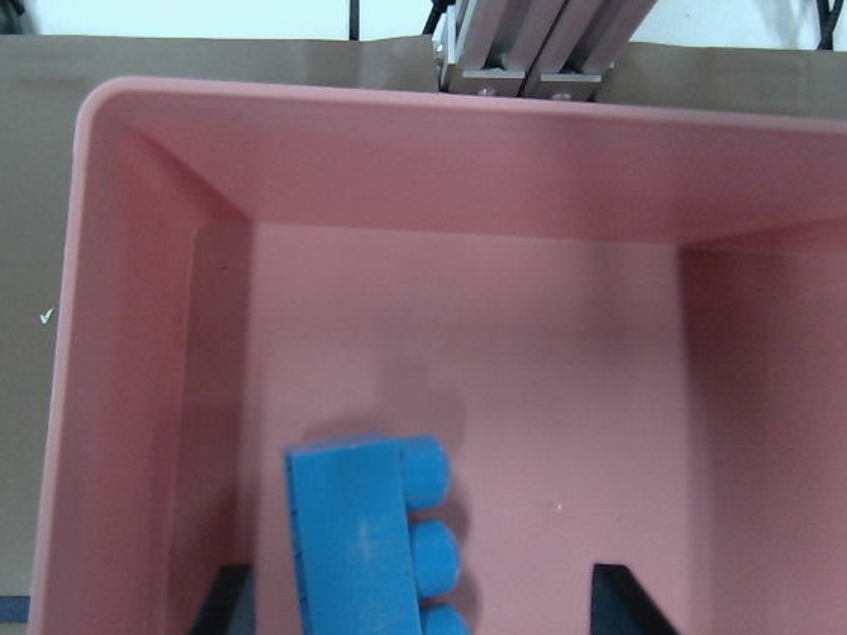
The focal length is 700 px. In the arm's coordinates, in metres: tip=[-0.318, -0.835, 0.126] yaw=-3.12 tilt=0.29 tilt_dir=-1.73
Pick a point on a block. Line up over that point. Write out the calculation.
Block: at (366, 565)
Spot straight below the gripper: (399, 539)
Gap right in the picture ≈ -0.012 m
Gap up in the picture ≈ -0.008 m
Picture right, in the arm's axes = (cos(yaw), sin(yaw)) = (cos(-3.12), sin(-3.12)) = (-1.000, -0.022)
Picture up, in the arm's axes = (-sin(yaw), cos(yaw)) = (0.022, -1.000)
Move = gap right * picture right + gap up * picture up = -0.012 * (-1.000, -0.022) + (-0.008) * (0.022, -1.000) = (0.012, 0.008) m
Target = tip + move = (-0.318, -0.835) + (0.012, 0.008) = (-0.306, -0.827) m
Length of the move = sqrt(0.012^2 + 0.008^2) = 0.014 m
Already lined up (within 0.02 m)? 0.014 < 0.02, so yes
